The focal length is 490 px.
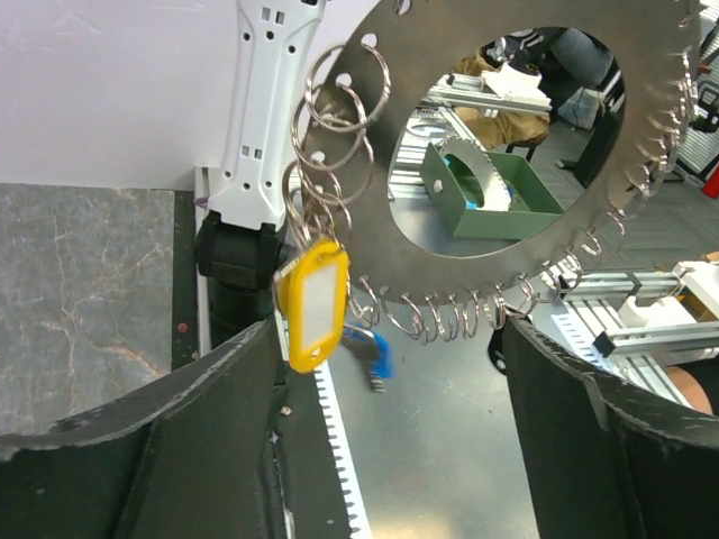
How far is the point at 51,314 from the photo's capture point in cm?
51.0

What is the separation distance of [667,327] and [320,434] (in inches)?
21.02

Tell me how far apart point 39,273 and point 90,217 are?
0.352 feet

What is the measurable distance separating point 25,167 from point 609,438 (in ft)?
2.583

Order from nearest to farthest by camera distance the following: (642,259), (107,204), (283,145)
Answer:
(283,145)
(107,204)
(642,259)

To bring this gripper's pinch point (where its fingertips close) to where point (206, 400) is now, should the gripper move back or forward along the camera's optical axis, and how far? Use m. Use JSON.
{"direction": "back", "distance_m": 0.055}

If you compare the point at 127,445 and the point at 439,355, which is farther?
the point at 439,355

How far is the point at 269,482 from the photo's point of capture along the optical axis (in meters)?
0.426

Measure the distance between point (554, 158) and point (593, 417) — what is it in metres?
3.538

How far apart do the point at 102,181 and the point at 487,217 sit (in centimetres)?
56.8

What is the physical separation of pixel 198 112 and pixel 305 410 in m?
0.448

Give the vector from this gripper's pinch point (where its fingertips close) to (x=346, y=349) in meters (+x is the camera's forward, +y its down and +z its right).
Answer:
(0.405, 0.072, -0.023)

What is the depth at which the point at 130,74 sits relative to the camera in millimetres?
638

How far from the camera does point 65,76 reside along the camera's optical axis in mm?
621

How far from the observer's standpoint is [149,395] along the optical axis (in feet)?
0.299

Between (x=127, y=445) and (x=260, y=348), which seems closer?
(x=127, y=445)

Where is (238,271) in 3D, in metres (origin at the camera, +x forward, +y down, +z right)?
(0.448, 0.002, -0.108)

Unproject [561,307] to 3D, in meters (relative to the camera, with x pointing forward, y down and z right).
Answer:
(0.695, 0.056, 0.298)

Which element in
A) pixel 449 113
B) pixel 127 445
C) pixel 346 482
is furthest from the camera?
pixel 449 113

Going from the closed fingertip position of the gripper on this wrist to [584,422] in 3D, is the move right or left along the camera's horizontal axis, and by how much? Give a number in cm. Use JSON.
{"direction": "right", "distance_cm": 3.1}

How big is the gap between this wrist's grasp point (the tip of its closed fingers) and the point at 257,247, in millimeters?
309

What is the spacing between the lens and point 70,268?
55.9 cm

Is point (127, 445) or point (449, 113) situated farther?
point (449, 113)

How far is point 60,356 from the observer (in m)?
0.478

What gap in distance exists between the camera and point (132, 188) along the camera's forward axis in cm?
69.2

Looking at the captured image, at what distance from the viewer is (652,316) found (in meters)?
0.728

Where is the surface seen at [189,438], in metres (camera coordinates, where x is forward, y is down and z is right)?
(0.087, 0.030, -0.030)
